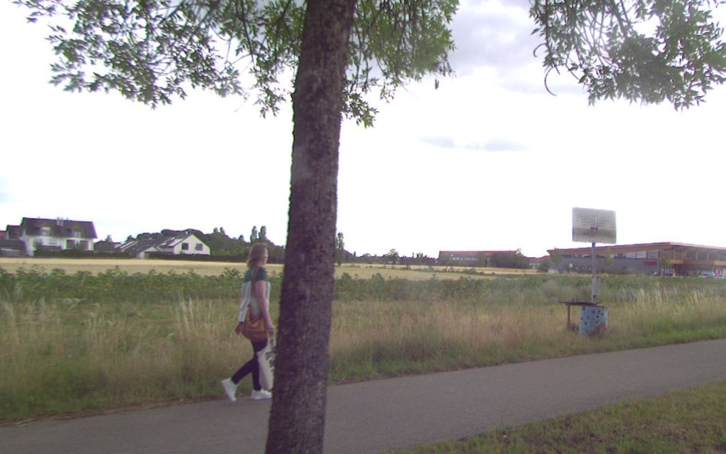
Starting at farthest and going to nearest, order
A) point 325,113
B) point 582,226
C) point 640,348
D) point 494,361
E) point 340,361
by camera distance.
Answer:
point 582,226 → point 640,348 → point 494,361 → point 340,361 → point 325,113

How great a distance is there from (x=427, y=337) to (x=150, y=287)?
22.5 m

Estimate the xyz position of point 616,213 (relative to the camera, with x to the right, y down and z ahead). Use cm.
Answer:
(541, -29, 1261)

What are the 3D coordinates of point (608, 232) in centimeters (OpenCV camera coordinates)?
(521, 10, 1253)

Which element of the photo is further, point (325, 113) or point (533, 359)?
point (533, 359)

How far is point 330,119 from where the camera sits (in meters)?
2.90

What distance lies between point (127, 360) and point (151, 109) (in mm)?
3417

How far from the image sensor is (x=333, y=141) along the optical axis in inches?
114

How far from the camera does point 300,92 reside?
2812 mm

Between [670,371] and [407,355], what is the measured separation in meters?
3.95

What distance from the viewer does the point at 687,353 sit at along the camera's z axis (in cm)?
1041

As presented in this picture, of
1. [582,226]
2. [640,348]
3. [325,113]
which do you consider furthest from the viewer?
[582,226]

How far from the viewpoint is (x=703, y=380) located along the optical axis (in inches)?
304

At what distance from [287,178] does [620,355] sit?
9276 mm

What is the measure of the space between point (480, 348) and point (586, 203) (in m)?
4.44

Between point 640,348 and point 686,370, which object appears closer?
point 686,370

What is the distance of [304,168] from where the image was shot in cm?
287

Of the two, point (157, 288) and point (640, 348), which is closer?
point (640, 348)

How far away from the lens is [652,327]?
41.8 ft

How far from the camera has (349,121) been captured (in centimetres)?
299

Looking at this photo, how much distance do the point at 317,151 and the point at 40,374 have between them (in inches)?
219

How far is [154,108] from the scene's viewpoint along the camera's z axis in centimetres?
576

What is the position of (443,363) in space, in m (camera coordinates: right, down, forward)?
(1.23, 1.99, 9.04)
